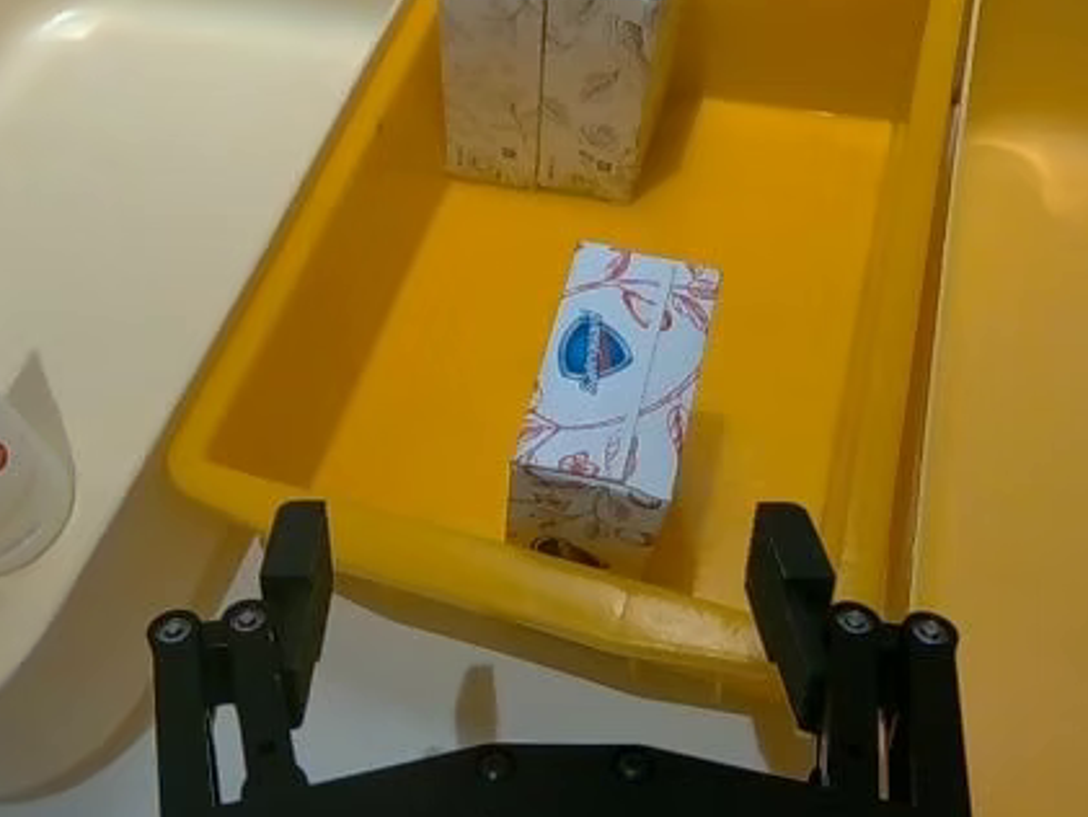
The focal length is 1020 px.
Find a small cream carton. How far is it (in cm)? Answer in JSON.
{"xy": [593, 466], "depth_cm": 21.2}
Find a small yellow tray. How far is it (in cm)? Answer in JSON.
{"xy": [363, 383], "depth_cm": 35.1}
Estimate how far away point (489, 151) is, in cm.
37.3
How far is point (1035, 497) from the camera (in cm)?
30.2
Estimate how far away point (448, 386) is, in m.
0.35
